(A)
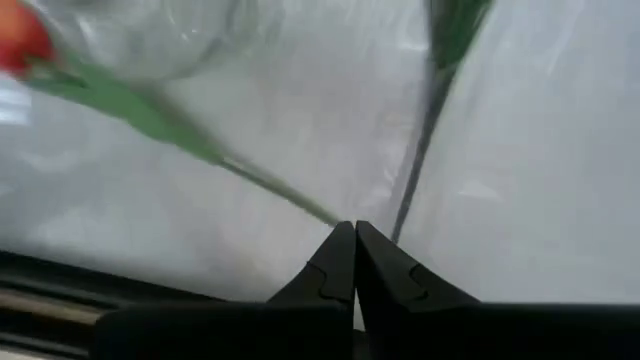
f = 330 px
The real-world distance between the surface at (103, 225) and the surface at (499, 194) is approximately 245 mm.
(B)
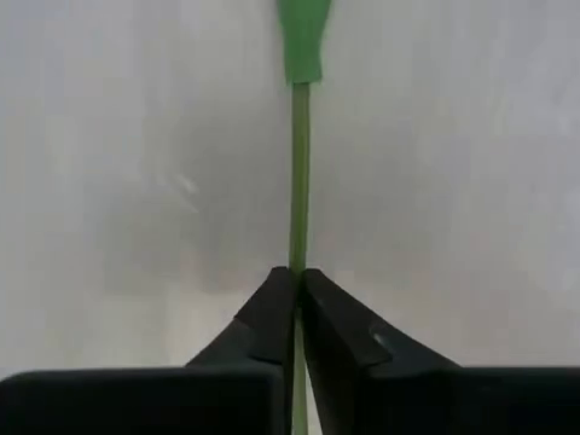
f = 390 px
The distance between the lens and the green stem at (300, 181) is 122 mm.
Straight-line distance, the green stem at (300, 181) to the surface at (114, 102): 61 mm.
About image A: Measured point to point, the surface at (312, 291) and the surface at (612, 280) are 244 mm apart.
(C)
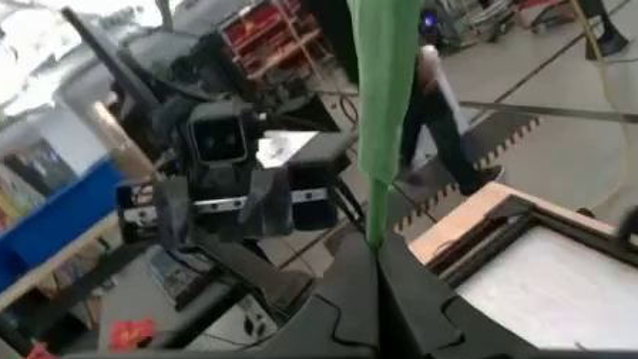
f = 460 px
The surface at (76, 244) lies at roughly 2121 mm from the camera.
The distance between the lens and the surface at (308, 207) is 394 mm.
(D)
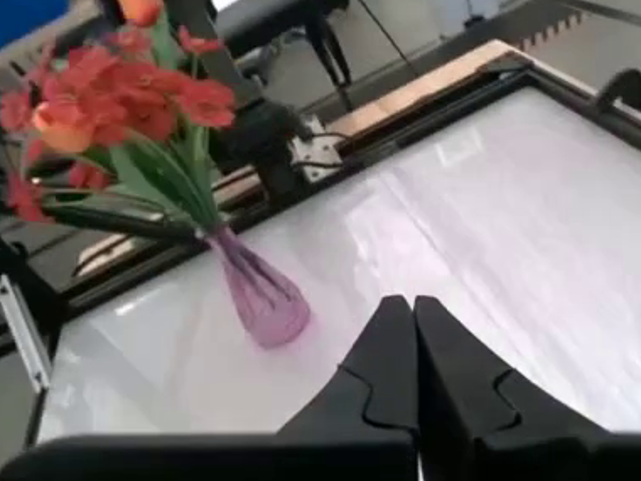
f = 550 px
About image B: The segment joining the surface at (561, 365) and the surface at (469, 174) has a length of 78 mm.
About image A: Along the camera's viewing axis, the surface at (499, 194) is 191 mm out.
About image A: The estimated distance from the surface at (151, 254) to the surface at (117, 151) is 72 mm.
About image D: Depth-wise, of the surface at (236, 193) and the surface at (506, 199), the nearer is the surface at (506, 199).
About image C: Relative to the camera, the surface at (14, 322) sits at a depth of 2743 mm.
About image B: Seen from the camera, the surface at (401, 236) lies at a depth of 129 mm.
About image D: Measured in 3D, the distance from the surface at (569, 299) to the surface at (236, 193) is 508 mm.
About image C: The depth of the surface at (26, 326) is 2776 mm.
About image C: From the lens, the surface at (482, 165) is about 2676 mm away.
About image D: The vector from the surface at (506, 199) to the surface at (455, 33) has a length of 2789 mm.
